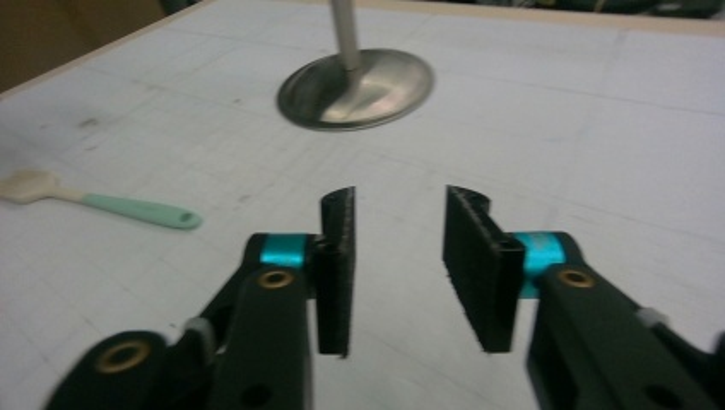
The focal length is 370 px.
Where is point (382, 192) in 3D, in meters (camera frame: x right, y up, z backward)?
(0.013, 0.008, -0.245)

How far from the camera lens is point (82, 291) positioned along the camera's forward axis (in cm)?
22.0

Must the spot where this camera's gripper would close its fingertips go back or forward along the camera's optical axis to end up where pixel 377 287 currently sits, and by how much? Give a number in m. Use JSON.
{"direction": "forward", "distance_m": 0.083}

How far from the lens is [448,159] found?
0.847 ft

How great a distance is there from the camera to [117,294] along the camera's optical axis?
0.21 m

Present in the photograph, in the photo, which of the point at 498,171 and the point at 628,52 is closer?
the point at 498,171

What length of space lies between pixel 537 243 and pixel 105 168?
1.138ft

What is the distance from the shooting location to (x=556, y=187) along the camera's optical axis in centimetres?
22.7

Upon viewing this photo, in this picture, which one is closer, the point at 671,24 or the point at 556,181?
the point at 556,181

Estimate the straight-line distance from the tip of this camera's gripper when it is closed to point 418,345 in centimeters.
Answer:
8.5

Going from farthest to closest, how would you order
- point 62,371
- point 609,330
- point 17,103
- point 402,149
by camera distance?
point 17,103 → point 402,149 → point 62,371 → point 609,330

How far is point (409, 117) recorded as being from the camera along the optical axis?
30.1 centimetres

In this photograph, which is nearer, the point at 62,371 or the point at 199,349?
the point at 199,349

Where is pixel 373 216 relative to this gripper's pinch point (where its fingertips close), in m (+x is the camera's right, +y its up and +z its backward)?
(-0.002, -0.001, -0.119)

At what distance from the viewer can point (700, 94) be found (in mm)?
270

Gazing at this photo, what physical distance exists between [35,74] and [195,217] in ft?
5.75

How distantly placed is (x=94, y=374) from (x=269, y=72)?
1.271 feet

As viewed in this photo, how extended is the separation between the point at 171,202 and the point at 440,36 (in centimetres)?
31.5

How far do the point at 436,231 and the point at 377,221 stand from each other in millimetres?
37

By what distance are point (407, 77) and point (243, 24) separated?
306mm

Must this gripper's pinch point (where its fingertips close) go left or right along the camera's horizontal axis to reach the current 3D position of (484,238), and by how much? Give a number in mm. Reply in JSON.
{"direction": "right", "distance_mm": 17}

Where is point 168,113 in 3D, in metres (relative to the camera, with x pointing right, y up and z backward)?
(-0.190, 0.089, -0.363)

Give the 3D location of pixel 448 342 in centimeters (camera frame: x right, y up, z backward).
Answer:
(4.0, -6.3, -17.0)

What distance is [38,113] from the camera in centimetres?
40.6

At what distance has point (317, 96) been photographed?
329 mm

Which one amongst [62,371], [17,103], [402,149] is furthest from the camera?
[17,103]

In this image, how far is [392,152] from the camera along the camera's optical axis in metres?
0.27
